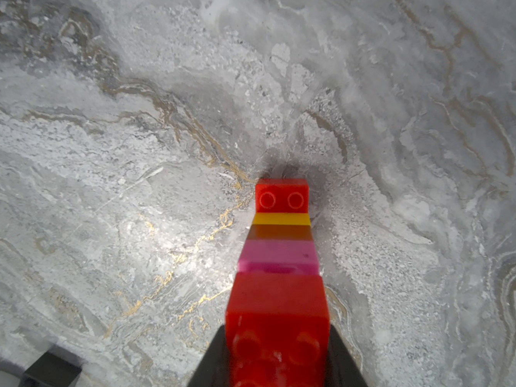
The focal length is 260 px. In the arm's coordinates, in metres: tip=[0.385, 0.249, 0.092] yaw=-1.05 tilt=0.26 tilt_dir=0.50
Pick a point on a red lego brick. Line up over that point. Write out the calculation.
Red lego brick: pixel (280, 195)
Going straight down, the gripper lands at: (280, 340)
Gap right in the picture ≈ 0.000 m
Gap up in the picture ≈ 0.038 m
Picture right, in the arm's axes = (cos(yaw), sin(yaw)) = (cos(-1.05), sin(-1.05)) = (0.498, -0.867)
Picture up, in the arm's axes = (-sin(yaw), cos(yaw)) = (0.867, 0.498)
Move = gap right · picture right + gap up · picture up = 0.000 · (0.498, -0.867) + 0.038 · (0.867, 0.498) = (0.033, 0.019) m
New position = tip + move = (0.385, 0.249) + (0.033, 0.019) = (0.418, 0.268) m
Length of the move = √(0.033² + 0.019²) = 0.038 m
Lined up to begin with (within 0.02 m)? 0.038 ≥ 0.02, so no
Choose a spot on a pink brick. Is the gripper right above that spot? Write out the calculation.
Pink brick: pixel (275, 256)
Going straight down, the gripper lands at: (280, 340)
Gap right in the picture ≈ -0.002 m
Gap up in the picture ≈ 0.024 m
Picture right, in the arm's axes = (cos(yaw), sin(yaw)) = (cos(-1.05), sin(-1.05)) = (0.498, -0.867)
Picture up, in the arm's axes = (-sin(yaw), cos(yaw)) = (0.867, 0.498)
Move = gap right · picture right + gap up · picture up = -0.002 · (0.498, -0.867) + 0.024 · (0.867, 0.498) = (0.020, 0.014) m
New position = tip + move = (0.385, 0.249) + (0.020, 0.014) = (0.405, 0.263) m
Length of the move = √(0.020² + 0.014²) = 0.024 m
Lined up (within 0.02 m)? 0.024 ≥ 0.02, so no
